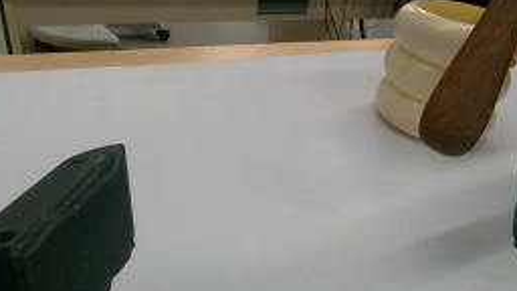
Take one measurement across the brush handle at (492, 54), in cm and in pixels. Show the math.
Physical size ≈ 2.4 cm
Edges: (465, 40), (510, 63)
Size in pixels = √((510 - 465)² + (63 - 40)²) = 51 px
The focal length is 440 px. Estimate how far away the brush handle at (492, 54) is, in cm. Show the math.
Distance from the camera = focal length × physical size / size in pixels = 440 × 2.4 / 51 = 20.7 cm
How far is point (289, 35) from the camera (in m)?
1.727
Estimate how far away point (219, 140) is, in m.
0.325
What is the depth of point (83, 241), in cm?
7.4
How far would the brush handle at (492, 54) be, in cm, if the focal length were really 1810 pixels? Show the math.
Distance from the camera = focal length × physical size / size in pixels = 1810 × 2.4 / 51 = 85.2 cm
